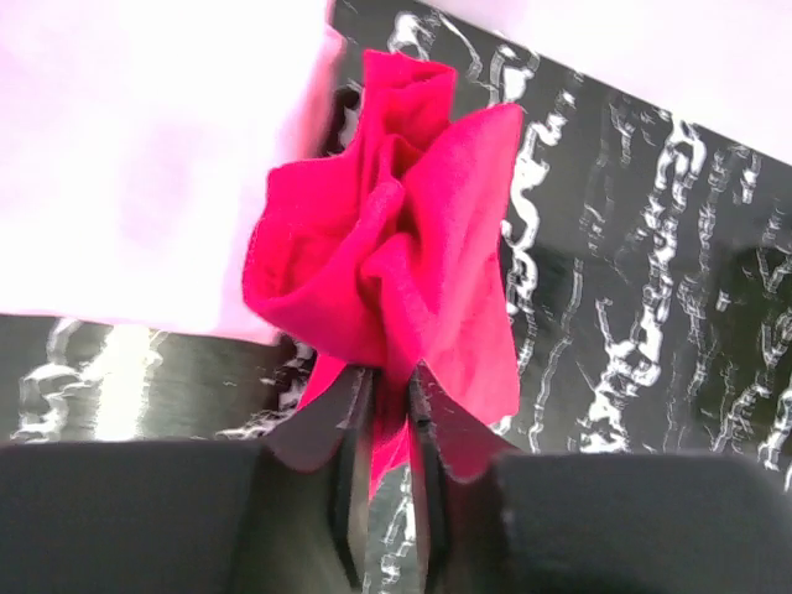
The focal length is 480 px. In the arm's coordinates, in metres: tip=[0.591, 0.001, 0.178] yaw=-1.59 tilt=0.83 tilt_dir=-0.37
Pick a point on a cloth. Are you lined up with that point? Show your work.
Cloth: at (408, 228)
Where the gripper would land if lowered straight down: (391, 364)
Gap right in the image ≈ 0.001 m
Gap up in the image ≈ 0.041 m
Image right, in the arm's axes = (cos(yaw), sin(yaw)) = (cos(-1.59), sin(-1.59)) = (-0.019, -1.000)
Image up, in the arm's axes = (-sin(yaw), cos(yaw)) = (1.000, -0.019)
Move = gap right × image right + gap up × image up = 0.001 × (-0.019, -1.000) + 0.041 × (1.000, -0.019) = (0.041, -0.002) m
Goal = tip + move = (0.591, 0.001) + (0.041, -0.002) = (0.632, -0.001) m
Length of the move = √(0.041² + (-0.002)²) = 0.041 m
Lined up (within 0.02 m)? 0.041 ≥ 0.02, so no
